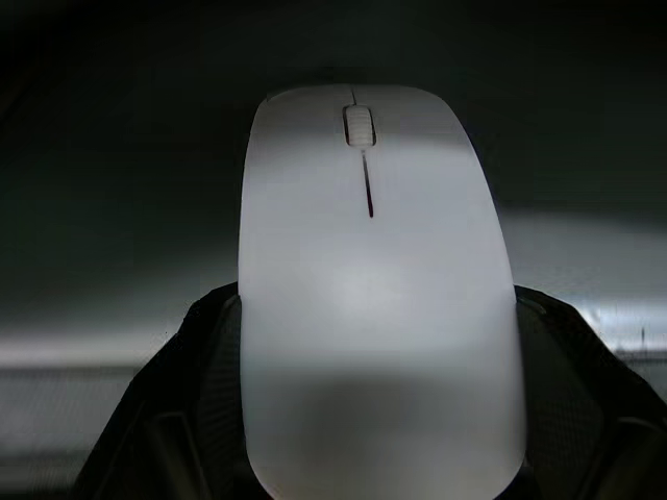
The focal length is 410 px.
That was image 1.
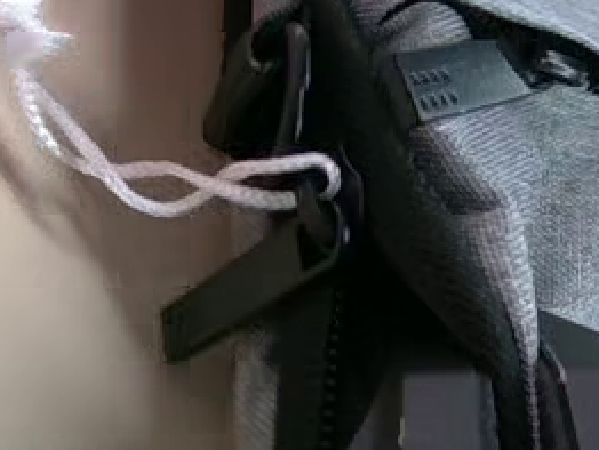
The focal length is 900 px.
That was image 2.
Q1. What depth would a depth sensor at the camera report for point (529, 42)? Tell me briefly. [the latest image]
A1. Roughly 115 mm.

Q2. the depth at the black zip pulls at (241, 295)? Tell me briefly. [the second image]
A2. Somewhere near 96 mm.

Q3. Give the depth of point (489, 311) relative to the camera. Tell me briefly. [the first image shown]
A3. 81 mm from the camera.

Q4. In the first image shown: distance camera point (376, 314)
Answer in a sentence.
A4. I'd say 79 mm.

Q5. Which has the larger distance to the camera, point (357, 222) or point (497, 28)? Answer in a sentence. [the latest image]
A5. Point (497, 28) is deeper.

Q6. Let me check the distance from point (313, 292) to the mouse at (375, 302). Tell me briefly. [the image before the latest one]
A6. Close to 12 mm.

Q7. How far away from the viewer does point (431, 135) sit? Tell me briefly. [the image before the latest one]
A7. Estimated at 102 mm.

